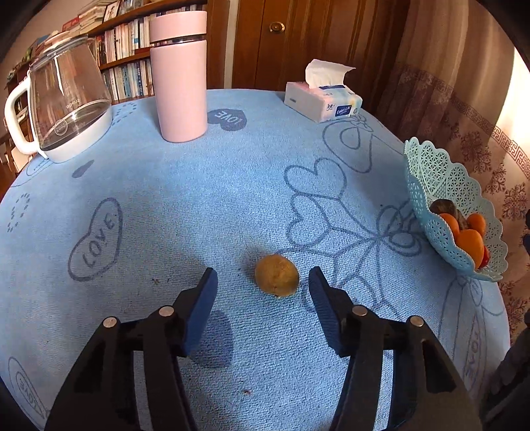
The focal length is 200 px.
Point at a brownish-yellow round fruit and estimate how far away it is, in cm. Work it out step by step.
Location: (276, 276)
Opposite edges: (254, 275), (298, 275)
Apparent size = 298 - 254 = 44 px
Actual size ≈ 2.7 cm
Depth = focal length · actual size / apparent size = 200 · 2.7 / 44 = 12.3 cm
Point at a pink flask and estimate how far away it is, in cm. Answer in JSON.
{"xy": [181, 76], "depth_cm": 16.3}
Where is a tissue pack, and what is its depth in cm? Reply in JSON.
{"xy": [323, 99], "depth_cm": 26.7}
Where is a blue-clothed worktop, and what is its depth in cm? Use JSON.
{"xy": [166, 205], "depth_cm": 16.1}
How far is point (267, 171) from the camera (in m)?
0.201
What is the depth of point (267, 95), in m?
0.349
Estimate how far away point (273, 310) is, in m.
0.122
